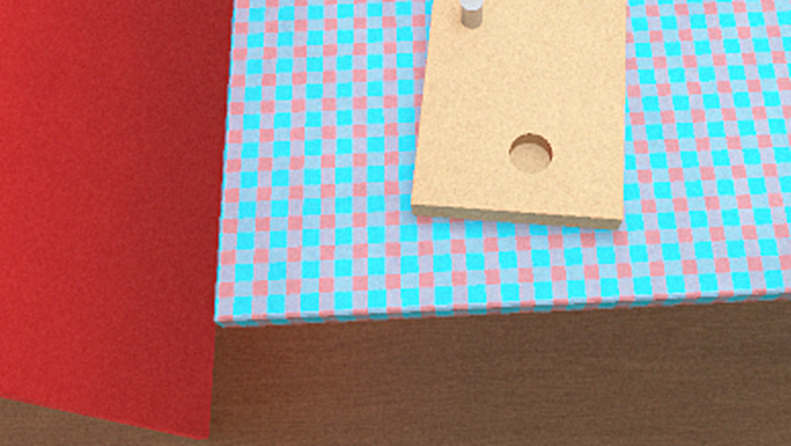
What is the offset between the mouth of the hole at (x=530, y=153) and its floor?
19 millimeters.

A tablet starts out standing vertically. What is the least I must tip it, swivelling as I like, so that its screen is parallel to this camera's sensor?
72 deg.

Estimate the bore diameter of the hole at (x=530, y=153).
33 millimeters.

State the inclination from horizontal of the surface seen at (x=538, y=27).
0 deg.

